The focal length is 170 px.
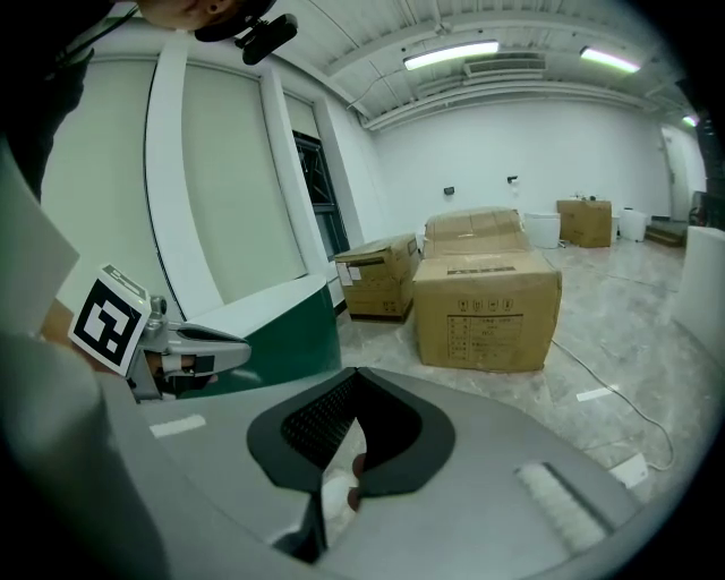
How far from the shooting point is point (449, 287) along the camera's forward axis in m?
0.57

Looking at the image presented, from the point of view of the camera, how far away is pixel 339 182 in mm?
1846

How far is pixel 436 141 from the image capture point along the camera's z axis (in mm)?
2141

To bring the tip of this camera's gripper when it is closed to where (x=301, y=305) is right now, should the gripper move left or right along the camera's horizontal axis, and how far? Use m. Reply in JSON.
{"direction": "left", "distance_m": 0.168}

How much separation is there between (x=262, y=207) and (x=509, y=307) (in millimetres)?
1549

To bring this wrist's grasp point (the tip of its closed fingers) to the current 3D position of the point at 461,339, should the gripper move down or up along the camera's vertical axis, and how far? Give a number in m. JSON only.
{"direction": "down", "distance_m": 0.156}

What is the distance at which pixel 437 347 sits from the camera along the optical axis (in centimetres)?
68.7

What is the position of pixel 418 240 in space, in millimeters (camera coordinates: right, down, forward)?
(877, -692, 2428)

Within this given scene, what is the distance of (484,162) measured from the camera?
197.2 cm

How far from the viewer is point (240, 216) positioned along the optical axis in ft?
3.23

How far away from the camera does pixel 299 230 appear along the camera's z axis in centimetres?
133.6

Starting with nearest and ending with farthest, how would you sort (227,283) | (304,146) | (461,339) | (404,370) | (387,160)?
(461,339), (404,370), (227,283), (304,146), (387,160)

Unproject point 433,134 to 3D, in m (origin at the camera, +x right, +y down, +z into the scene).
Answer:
(1.201, -2.495, 2.113)

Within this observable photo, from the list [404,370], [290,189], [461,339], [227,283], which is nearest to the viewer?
[461,339]

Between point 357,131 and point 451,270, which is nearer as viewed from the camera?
point 451,270

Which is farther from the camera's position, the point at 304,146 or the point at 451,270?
the point at 304,146

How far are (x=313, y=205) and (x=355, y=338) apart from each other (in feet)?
4.78

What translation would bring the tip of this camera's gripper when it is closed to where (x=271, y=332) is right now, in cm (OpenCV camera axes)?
(-20.8, 5.8, 27.9)

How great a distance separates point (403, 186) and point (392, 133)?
39.43 inches

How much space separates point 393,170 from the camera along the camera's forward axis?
2.62 m

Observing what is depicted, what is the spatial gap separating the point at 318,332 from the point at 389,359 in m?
0.49

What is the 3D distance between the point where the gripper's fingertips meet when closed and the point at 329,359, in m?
0.61

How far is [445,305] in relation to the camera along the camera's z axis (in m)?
0.59

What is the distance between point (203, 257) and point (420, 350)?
1.16 metres

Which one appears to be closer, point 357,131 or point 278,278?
point 278,278

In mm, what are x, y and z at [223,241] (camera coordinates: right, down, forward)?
(-850, -285, 892)

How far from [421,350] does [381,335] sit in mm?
394
